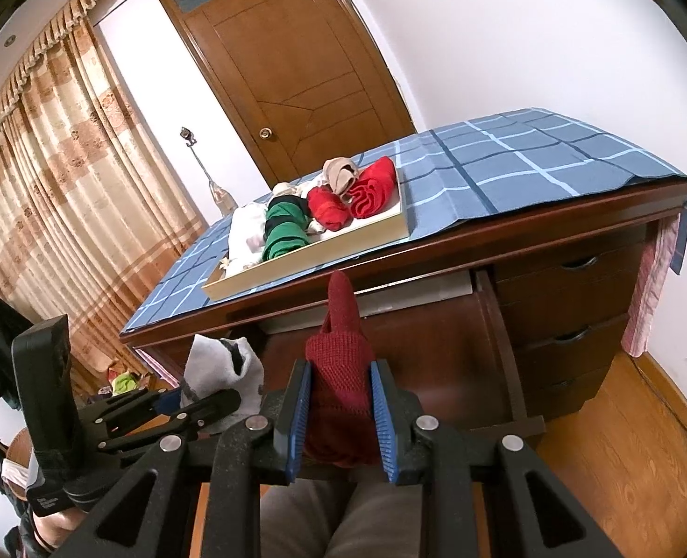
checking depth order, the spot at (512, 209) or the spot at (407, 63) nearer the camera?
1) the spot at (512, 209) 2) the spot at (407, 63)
1) the spot at (512, 209)
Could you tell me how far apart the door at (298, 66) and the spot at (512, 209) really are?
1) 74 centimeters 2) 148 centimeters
2) 148 centimeters
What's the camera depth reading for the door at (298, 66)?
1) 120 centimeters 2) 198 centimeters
1) 120 centimeters
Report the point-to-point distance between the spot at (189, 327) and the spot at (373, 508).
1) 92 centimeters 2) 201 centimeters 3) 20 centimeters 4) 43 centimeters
4) 43 centimeters
